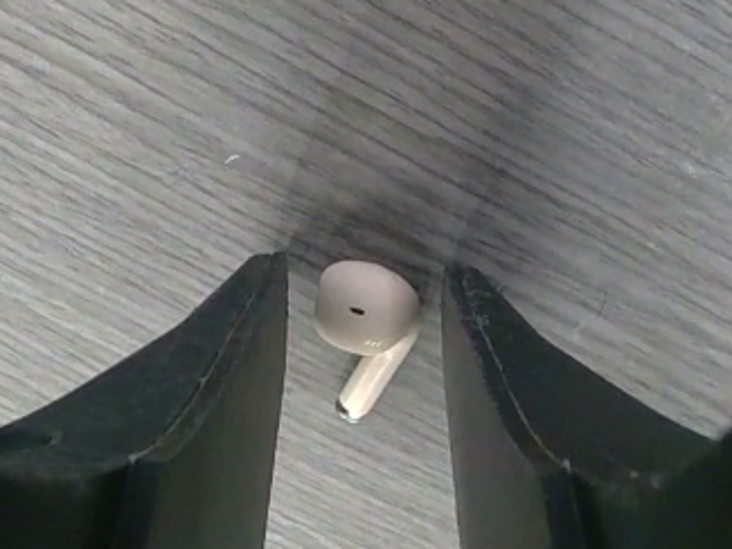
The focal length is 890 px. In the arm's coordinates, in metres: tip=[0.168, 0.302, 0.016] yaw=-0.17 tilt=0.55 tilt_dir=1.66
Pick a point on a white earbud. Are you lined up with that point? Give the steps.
White earbud: pixel (366, 307)
Where the gripper would land: (360, 289)
Gap right in the picture ≈ 0.001 m
Gap up in the picture ≈ -0.002 m
Picture right, in the arm's axes = (cos(yaw), sin(yaw)) = (cos(-0.17), sin(-0.17)) = (0.986, -0.169)
Picture up, in the arm's axes = (-sin(yaw), cos(yaw)) = (0.169, 0.986)
Move = gap right × picture right + gap up × picture up = 0.001 × (0.986, -0.169) + (-0.002) × (0.169, 0.986) = (0.001, -0.002) m
Goal = tip + move = (0.168, 0.302) + (0.001, -0.002) = (0.169, 0.300) m
Distance to move = √(0.001² + (-0.002)²) = 0.002 m
Lined up (within 0.02 m)? 0.002 < 0.02, so yes
